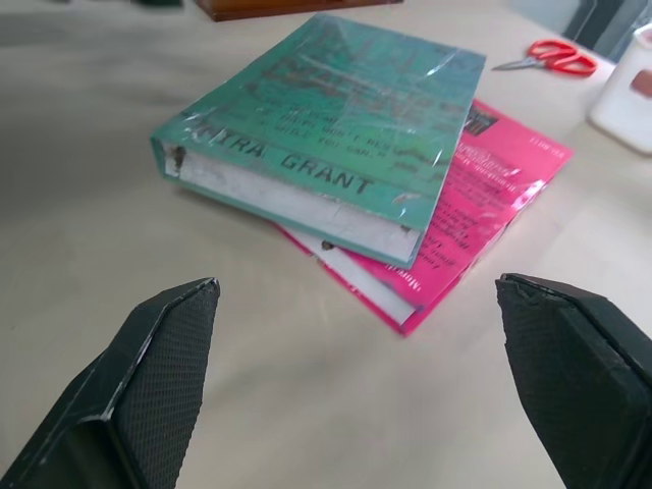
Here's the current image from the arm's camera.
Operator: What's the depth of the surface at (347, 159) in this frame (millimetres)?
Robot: I'd estimate 233 millimetres.
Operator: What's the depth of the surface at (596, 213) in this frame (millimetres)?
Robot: I'd estimate 313 millimetres.
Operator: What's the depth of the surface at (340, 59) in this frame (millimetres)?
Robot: I'd estimate 316 millimetres.
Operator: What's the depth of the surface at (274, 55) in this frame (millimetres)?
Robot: I'd estimate 310 millimetres.
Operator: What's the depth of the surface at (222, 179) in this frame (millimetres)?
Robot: I'd estimate 232 millimetres.
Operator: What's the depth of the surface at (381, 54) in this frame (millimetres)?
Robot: I'd estimate 327 millimetres.
